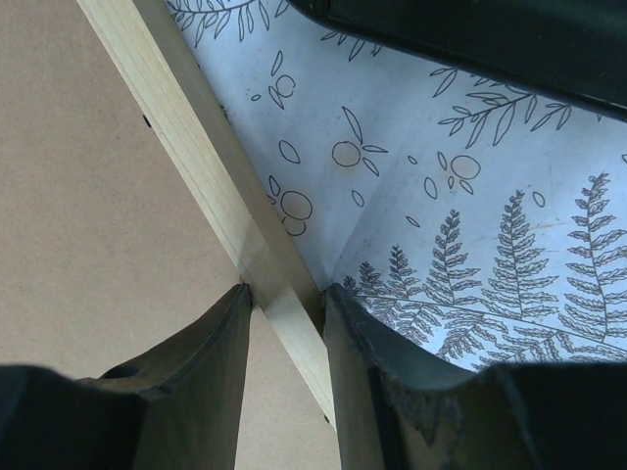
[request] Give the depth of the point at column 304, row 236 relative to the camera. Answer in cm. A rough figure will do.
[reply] 14 cm, roughly.
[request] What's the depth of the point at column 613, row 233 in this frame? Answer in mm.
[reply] It's 121 mm away.
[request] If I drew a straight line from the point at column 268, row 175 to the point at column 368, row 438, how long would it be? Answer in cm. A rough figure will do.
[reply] They're about 9 cm apart.
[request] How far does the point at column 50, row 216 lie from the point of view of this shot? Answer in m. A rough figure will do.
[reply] The camera is 0.16 m from the point at column 50, row 216.
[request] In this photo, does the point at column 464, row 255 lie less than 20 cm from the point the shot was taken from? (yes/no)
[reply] yes
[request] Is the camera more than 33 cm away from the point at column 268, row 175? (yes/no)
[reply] no
